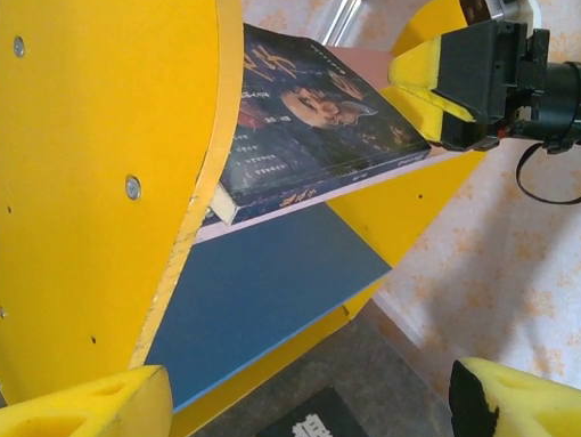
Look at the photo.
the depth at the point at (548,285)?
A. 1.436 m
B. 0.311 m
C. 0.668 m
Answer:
C
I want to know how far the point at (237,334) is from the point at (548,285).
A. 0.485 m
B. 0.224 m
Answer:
A
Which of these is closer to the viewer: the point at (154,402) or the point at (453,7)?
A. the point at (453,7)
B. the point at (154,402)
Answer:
B
